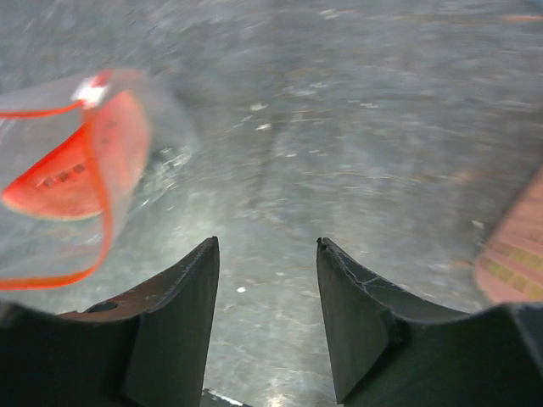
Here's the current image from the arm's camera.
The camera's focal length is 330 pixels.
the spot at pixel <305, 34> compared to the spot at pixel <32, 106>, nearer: the spot at pixel <305, 34>
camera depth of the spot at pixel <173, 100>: 15.7 inches
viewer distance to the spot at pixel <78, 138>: 11.3 inches
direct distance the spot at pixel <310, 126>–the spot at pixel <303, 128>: 0.3 inches
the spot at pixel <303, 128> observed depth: 15.1 inches
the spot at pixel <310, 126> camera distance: 15.0 inches
